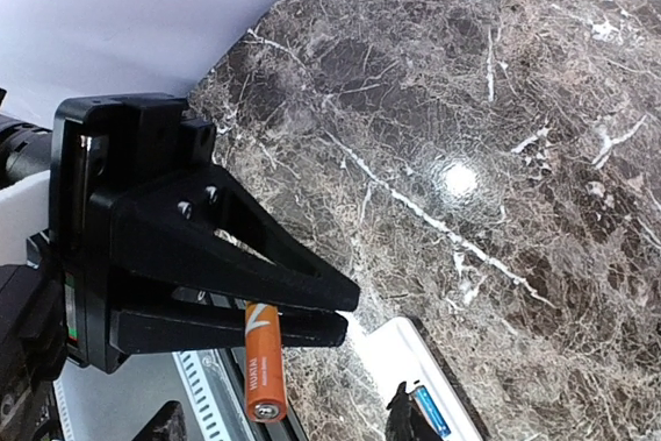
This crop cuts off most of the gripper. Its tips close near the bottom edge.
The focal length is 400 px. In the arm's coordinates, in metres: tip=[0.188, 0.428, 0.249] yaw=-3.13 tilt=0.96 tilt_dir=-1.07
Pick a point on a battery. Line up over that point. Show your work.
Battery: pixel (264, 378)
Where the gripper would land: (285, 420)
Error right in the picture ≈ -0.003 m
Error up in the picture ≈ 0.011 m
Picture right, in the arm's axes = (cos(yaw), sin(yaw)) = (cos(-3.13), sin(-3.13)) = (-1.000, -0.012)
Picture up, in the arm's axes = (-sin(yaw), cos(yaw)) = (0.012, -1.000)
Move = error right * picture right + error up * picture up = -0.003 * (-1.000, -0.012) + 0.011 * (0.012, -1.000) = (0.003, -0.011) m
Goal = tip + move = (0.188, 0.428) + (0.003, -0.011) = (0.191, 0.417) m
Distance to move = sqrt(0.003^2 + (-0.011)^2) = 0.011 m
Lined up before the move (within 0.02 m)? 0.011 < 0.02, so yes
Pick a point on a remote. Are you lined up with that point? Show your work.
Remote: pixel (388, 360)
Where the gripper would land: (285, 420)
Error right in the picture ≈ -0.050 m, ignoring height (the point only appears right of the landing spot because of the viewpoint)
Error up in the picture ≈ 0.015 m
Picture right, in the arm's axes = (cos(yaw), sin(yaw)) = (cos(-3.13), sin(-3.13)) = (-1.000, -0.012)
Picture up, in the arm's axes = (-sin(yaw), cos(yaw)) = (0.012, -1.000)
Move = error right * picture right + error up * picture up = -0.050 * (-1.000, -0.012) + 0.015 * (0.012, -1.000) = (0.050, -0.014) m
Goal = tip + move = (0.188, 0.428) + (0.050, -0.014) = (0.238, 0.414) m
Distance to move = sqrt(0.050^2 + (-0.014)^2) = 0.052 m
Lined up (within 0.02 m)? 0.052 >= 0.02, so no
